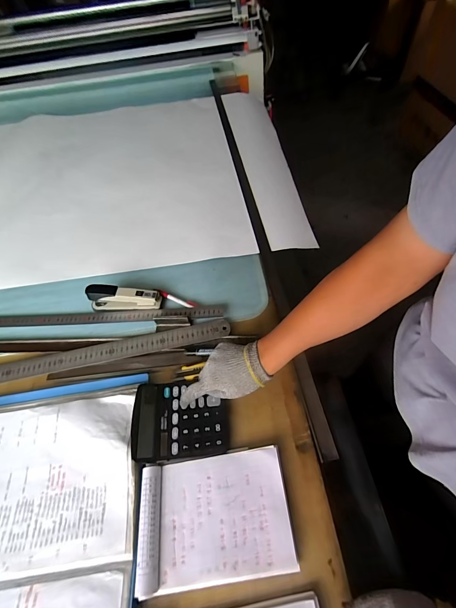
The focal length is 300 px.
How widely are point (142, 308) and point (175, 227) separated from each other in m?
0.253

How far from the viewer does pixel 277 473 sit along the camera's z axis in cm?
45.0

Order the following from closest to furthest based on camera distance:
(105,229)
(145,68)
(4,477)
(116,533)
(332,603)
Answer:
(332,603)
(116,533)
(4,477)
(105,229)
(145,68)

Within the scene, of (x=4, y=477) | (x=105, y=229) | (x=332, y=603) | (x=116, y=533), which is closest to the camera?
(x=332, y=603)

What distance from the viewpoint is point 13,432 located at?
0.527 metres

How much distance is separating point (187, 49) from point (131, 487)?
1.702 metres

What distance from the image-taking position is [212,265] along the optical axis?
2.273 ft

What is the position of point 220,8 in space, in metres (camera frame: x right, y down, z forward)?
(-0.033, -1.315, 1.233)

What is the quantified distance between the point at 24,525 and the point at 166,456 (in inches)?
8.13

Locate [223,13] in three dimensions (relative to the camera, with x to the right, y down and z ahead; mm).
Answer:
(-18, -1284, 1225)

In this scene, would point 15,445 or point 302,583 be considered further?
point 15,445

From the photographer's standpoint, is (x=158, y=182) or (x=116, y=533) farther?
(x=158, y=182)

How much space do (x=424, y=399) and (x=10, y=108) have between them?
214.7 cm

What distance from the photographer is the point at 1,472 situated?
1.644 ft

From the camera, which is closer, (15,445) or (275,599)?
(275,599)

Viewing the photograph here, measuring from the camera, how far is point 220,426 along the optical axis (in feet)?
1.630

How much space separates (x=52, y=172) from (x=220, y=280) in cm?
66.6

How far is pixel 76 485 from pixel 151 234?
0.538 metres

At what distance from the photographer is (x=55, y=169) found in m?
0.918

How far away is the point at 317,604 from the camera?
15.09 inches

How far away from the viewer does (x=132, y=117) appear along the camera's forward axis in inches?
42.37

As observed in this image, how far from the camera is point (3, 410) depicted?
55.6 cm

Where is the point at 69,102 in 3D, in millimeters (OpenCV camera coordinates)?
(-839, -1077, 1562)
